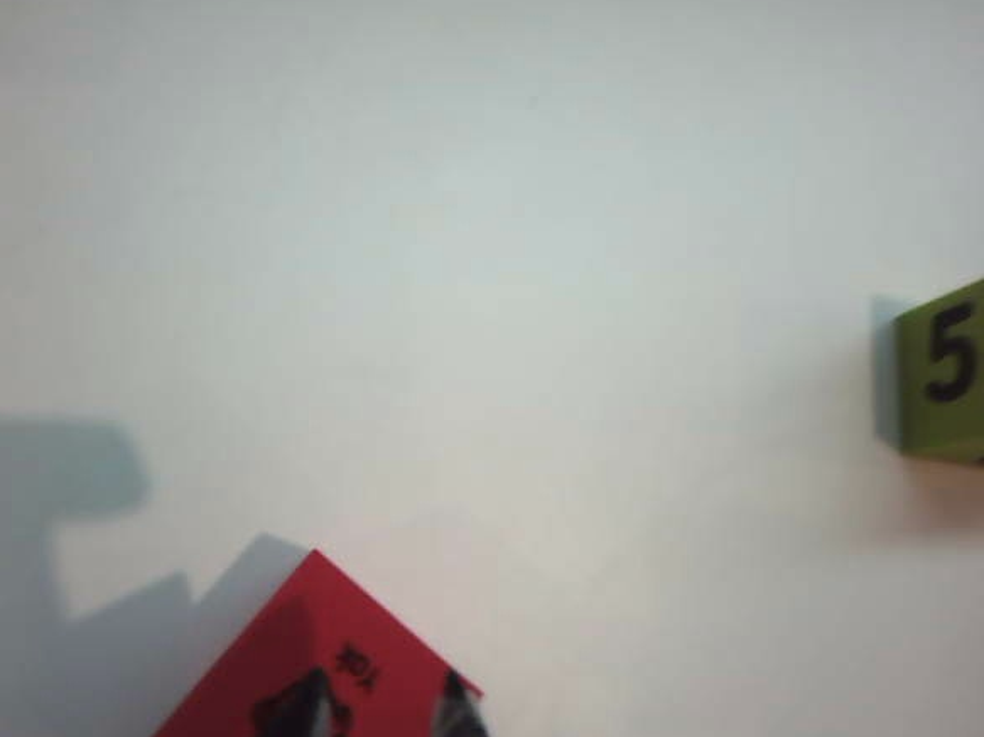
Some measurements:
The red block near 306,619 is on the left or the right of the end effector?
(A) right
(B) left
Answer:
B
Is the red block near 306,619 still farther away than 8 cm along the line the tool tip is pointing?
(A) No
(B) Yes
Answer:
A
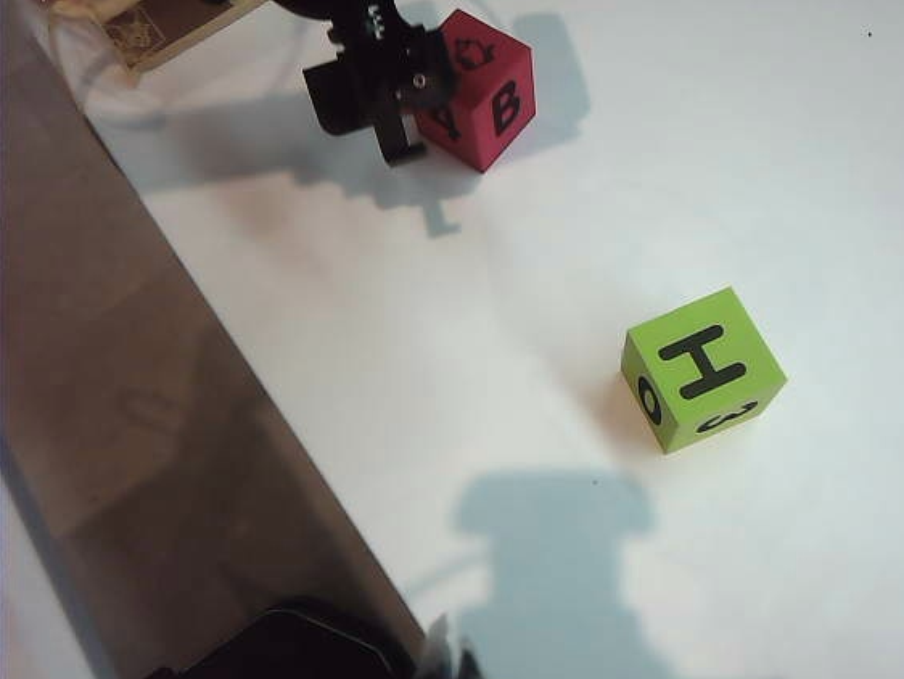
Is the red block near 483,87 still farther away than 51 cm along the line the tool tip is pointing?
(A) Yes
(B) No
Answer:
B
